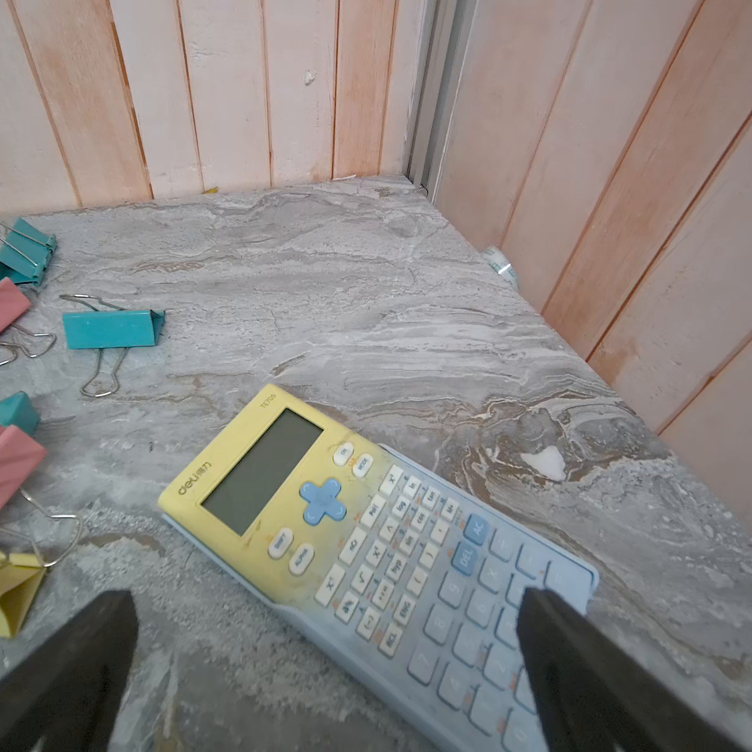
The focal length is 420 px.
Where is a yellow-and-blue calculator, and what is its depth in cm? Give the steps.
Location: (398, 571)
Edge pixels: (332, 659), (437, 477)
Apparent size = √((437 − 332)² + (659 − 477)²) = 210 px
True size ≈ 8.0 cm
Depth = focal length × true size / apparent size = 420 × 8.0 / 210 = 16.0 cm
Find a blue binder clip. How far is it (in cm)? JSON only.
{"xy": [25, 252], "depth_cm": 29.5}
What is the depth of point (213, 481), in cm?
18.8
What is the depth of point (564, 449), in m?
0.228
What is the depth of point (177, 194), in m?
0.413
